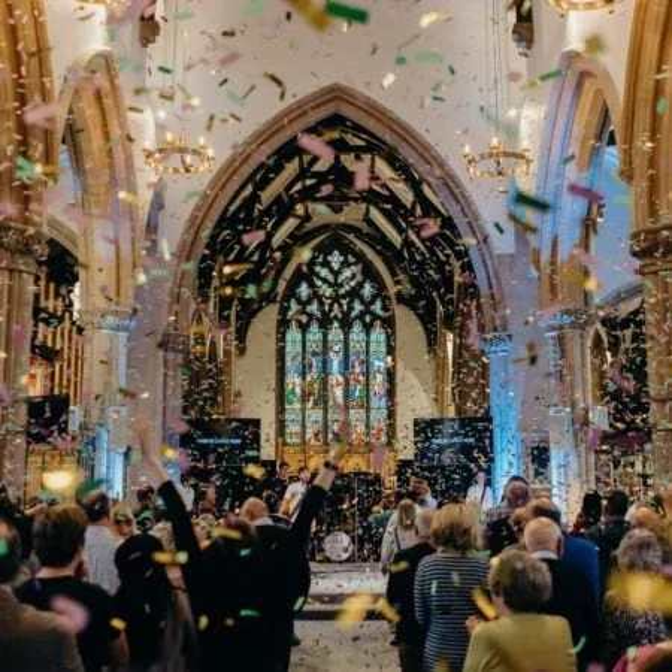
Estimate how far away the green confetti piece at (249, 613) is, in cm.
285.2
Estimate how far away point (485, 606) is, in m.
3.396
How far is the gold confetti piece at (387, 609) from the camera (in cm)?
461.7
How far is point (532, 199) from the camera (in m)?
4.703
